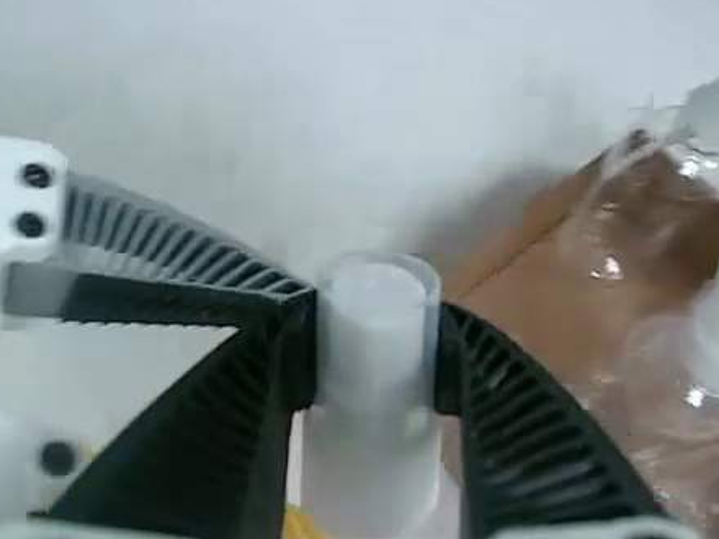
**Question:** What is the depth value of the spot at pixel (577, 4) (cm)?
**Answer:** About 45.3 cm

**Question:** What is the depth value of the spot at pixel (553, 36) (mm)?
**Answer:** About 437 mm

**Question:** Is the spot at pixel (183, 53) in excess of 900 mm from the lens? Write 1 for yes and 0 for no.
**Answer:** 0

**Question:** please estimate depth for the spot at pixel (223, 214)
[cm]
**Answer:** About 36.1 cm

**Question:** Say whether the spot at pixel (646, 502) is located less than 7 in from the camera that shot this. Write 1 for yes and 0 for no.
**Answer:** 1

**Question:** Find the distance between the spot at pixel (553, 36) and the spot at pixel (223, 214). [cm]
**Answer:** About 23.1 cm

